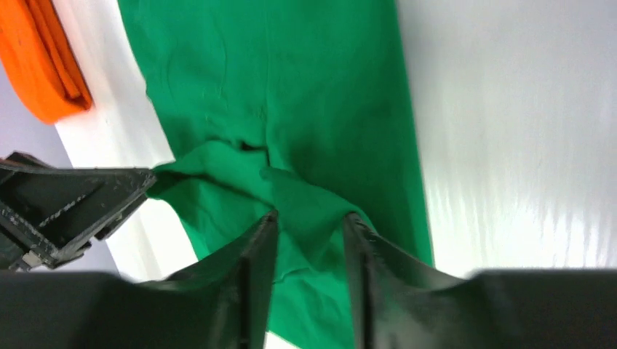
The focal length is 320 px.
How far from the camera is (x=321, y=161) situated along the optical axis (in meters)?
0.20

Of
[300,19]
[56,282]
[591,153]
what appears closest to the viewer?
[56,282]

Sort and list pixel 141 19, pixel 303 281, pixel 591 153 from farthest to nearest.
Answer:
pixel 141 19 > pixel 303 281 > pixel 591 153

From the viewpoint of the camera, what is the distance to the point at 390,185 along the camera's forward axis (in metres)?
0.18

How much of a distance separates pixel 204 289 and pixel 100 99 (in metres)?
0.45

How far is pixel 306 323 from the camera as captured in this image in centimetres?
25.2

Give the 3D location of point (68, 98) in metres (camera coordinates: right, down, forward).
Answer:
(-0.322, -0.107, 0.408)

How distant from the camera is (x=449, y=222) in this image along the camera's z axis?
6.66 inches

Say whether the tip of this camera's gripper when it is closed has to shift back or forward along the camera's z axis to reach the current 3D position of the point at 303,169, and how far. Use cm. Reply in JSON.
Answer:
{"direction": "forward", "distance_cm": 6.1}

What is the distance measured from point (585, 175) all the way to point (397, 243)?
0.10 m

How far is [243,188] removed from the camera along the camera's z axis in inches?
9.96

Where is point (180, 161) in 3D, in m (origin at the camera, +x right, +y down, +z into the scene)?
(-0.115, -0.015, 0.275)

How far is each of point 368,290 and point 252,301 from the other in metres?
0.03

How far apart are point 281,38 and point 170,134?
172mm

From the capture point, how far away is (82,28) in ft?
1.18

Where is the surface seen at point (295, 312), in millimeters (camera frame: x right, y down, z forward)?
(-13, 110, 256)

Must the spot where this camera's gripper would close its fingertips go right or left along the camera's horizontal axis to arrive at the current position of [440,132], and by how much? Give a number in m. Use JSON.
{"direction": "right", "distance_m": 0.066}

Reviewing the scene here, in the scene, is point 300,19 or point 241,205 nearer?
point 300,19

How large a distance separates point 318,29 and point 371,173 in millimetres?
86

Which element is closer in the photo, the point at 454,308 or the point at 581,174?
the point at 454,308

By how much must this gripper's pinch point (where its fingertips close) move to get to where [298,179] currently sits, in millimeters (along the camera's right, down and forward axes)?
(-7, -18, 58)

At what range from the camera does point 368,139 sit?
0.583 ft

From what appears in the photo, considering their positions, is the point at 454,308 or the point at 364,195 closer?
the point at 454,308

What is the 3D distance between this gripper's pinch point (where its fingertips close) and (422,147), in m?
0.07

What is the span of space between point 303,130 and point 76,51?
0.38m

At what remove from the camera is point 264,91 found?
0.689 ft

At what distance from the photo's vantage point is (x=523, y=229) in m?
0.15
